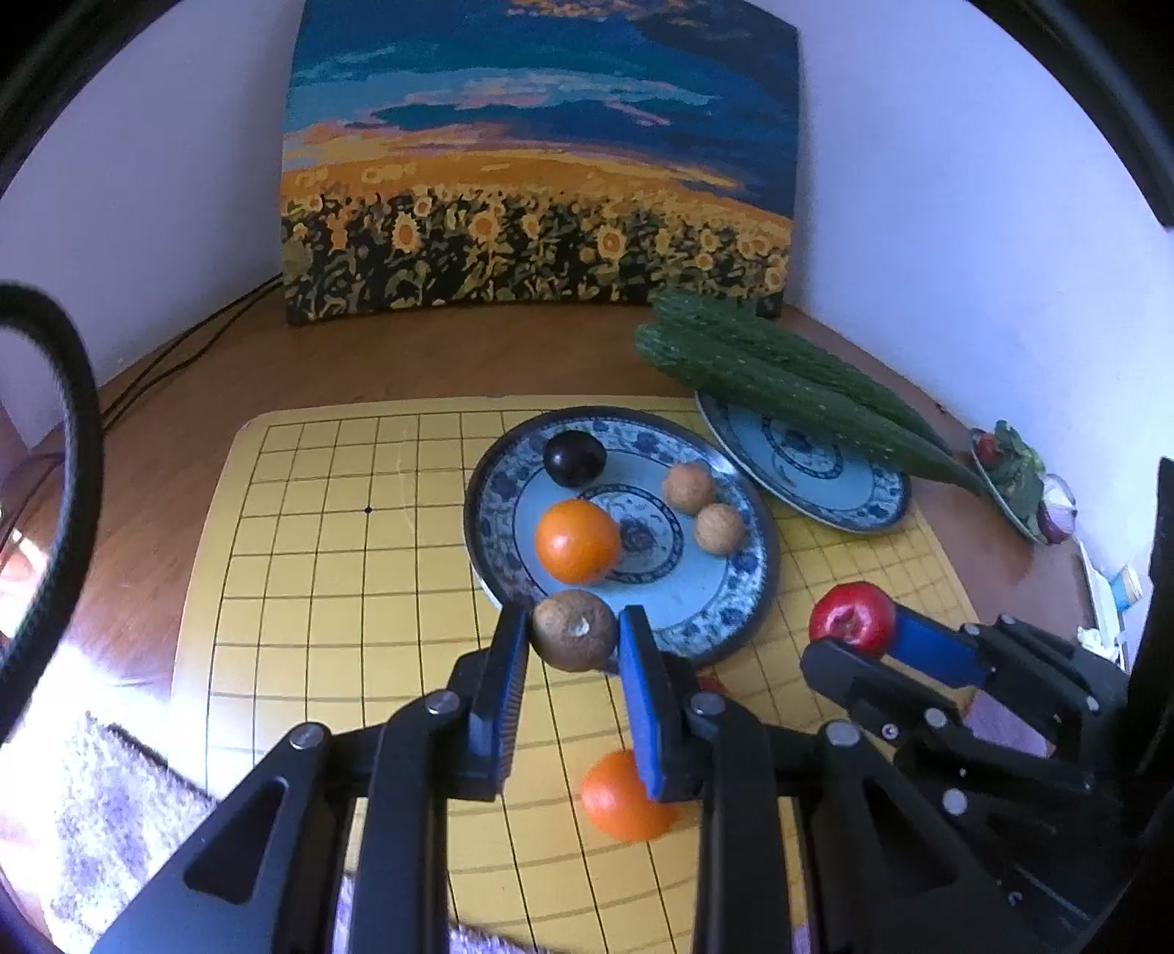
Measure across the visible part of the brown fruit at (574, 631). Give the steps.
Real size ≈ 2.2 cm
Endpoints: (574, 672), (575, 589)
Size in pixels = √((575 − 574)² + (672 − 589)²) = 83 px
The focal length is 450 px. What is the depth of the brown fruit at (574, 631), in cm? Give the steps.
Depth = focal length × real size ÷ size in pixels = 450 × 2.2 ÷ 83 = 11.9 cm
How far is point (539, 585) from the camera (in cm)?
18.4
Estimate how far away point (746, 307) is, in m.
0.418
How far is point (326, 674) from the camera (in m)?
0.147
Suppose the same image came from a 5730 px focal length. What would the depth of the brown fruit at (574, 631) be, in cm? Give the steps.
Depth = focal length × real size ÷ size in pixels = 5730 × 2.2 ÷ 83 = 151.9 cm
